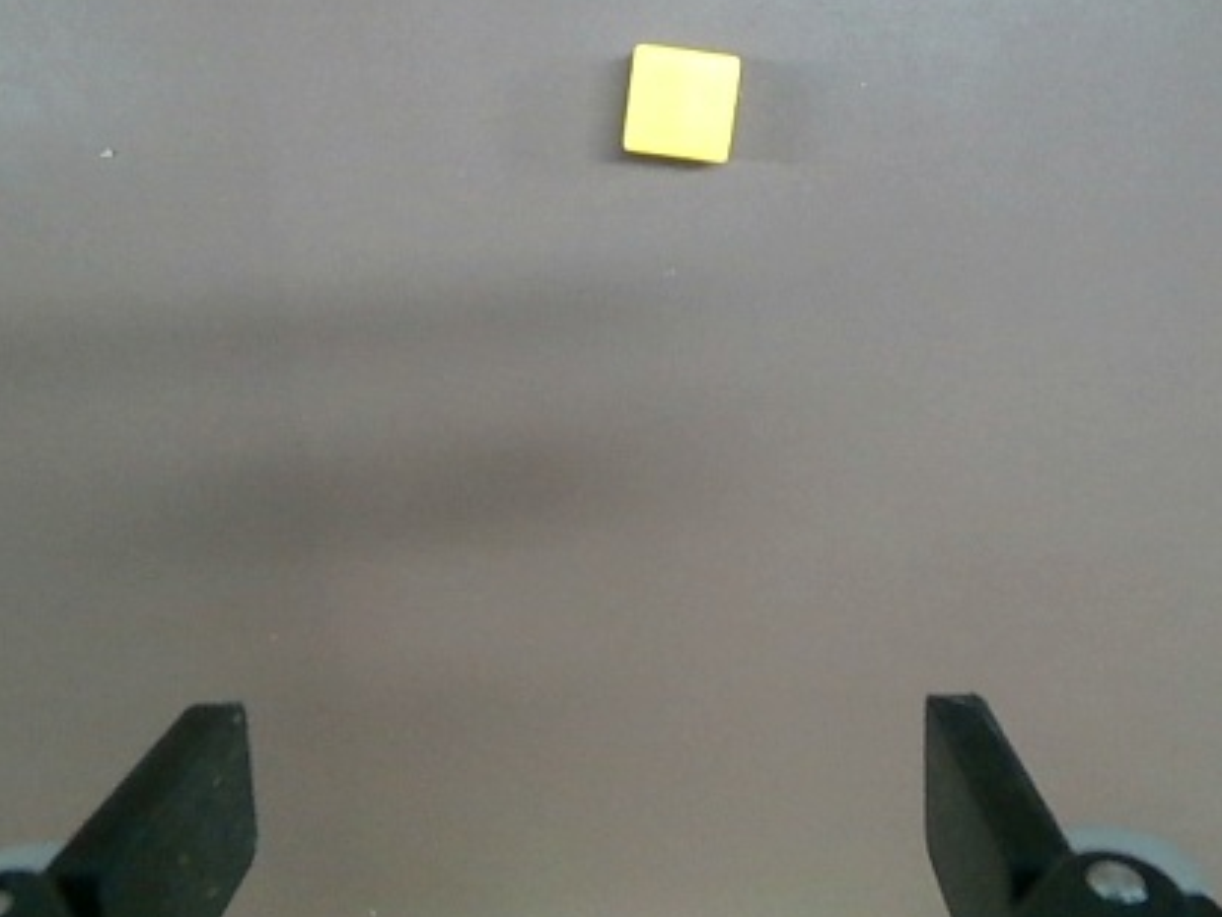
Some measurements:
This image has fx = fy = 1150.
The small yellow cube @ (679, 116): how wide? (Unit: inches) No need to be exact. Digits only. 2
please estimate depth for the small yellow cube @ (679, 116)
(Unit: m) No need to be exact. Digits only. 0.55
